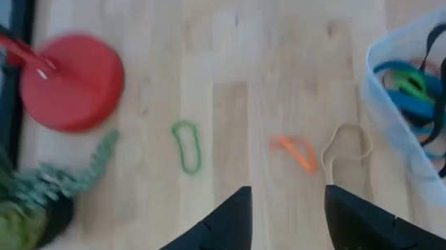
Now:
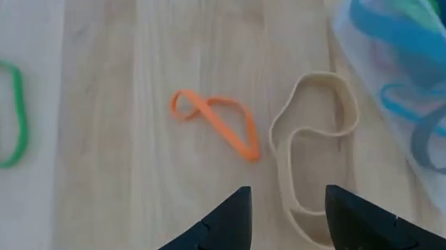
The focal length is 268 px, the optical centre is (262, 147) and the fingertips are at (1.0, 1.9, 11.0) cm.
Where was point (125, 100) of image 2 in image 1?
[244, 140]
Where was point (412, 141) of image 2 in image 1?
[407, 161]
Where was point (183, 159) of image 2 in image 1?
[275, 171]
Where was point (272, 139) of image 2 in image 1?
[323, 160]
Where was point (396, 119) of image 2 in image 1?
[396, 147]
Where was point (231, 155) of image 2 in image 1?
[300, 170]
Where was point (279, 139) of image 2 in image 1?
[326, 160]
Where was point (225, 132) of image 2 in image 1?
[297, 157]
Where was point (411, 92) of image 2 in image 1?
[406, 130]
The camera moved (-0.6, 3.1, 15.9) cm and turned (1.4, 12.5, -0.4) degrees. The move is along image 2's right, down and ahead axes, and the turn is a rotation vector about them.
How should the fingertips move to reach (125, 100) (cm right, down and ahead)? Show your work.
Match in image 1: (244, 140)
Lens distortion: small
Corrected for the turn = (244, 140) rotated by (-1.4, -12.5, 0.4) degrees = (183, 146)
Shift in x = 183 - 125 = 58 px
Pixels from centre = 183 - 262 = -79 px
Depth = (focal length * move right - pixels from centre * move ahead) / shift = (268 * (-0.6) - (-79) * 15.9) / 58 = (-160.8 - (-1256.1)) / 58 = 1095.3 / 58 = 18.9 cm
Right of the camera = (x - centre x) * depth / focal length = (125 - 262) * 18.9 / 268 = -9.7 cm
Down from the camera = (y - centre y) * depth / focal length = (100 - 147) * 18.9 / 268 = -3.3 cm
From the fingertips = (right, down, depth) - fingertips = (-9.7, -3.3, 18.9) - (1.0, 1.9, 11.0) = (-10.7, -5.2, 7.9) cm
Between the fingers? no
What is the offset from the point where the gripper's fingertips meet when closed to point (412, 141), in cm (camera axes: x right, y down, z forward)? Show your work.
Match in image 1: (407, 161)
Lens distortion: small
Corrected for the turn = (407, 161) rotated by (-1.4, -12.5, 0.4) degrees = (338, 167)
Shift in x = 338 - 412 = -74 px
Pixels from centre = 338 - 262 = 76 px
Depth = (focal length * move right - pixels from centre * move ahead) / shift = (268 * (-0.6) - 76 * 15.9) / (-74) = (-160.8 - 1208.4) / (-74) = -1369.2 / (-74) = 18.5 cm
Right of the camera = (x - centre x) * depth / focal length = (412 - 262) * 18.5 / 268 = 10.4 cm
Down from the camera = (y - centre y) * depth / focal length = (141 - 147) * 18.5 / 268 = -0.4 cm
From the fingertips = (right, down, depth) - fingertips = (10.4, -0.4, 18.5) - (1.0, 1.9, 11.0) = (9.4, -2.3, 7.5) cm
Between the fingers? no
